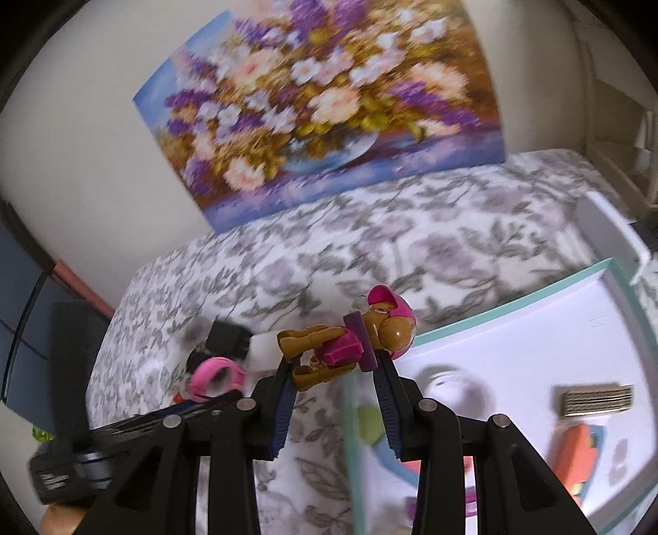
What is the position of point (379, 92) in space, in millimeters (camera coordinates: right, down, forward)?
(64, -275, 270)

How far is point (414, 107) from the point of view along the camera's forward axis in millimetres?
275

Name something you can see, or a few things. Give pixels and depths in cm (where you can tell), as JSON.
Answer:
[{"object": "pale wall", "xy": [103, 102]}, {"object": "flower painting", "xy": [321, 110], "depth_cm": 30.4}]

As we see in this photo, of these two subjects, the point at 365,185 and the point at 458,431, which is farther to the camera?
the point at 365,185

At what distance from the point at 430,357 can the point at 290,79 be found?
398mm

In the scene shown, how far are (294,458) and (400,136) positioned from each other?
41.9 cm

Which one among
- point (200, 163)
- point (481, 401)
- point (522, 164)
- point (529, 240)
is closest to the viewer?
point (481, 401)

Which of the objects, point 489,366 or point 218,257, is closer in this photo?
point 489,366

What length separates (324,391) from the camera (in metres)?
0.222

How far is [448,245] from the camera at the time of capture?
0.257 metres

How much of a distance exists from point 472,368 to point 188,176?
1.822 feet

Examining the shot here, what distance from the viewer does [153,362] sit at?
1.138ft

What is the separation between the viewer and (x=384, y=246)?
293 millimetres

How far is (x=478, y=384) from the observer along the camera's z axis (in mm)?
152

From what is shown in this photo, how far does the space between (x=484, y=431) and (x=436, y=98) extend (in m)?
0.380

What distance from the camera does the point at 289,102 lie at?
0.298 m

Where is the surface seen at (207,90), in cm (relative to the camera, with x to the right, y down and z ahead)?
(-20.8, -32.9, 28.2)

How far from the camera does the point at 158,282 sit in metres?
0.535
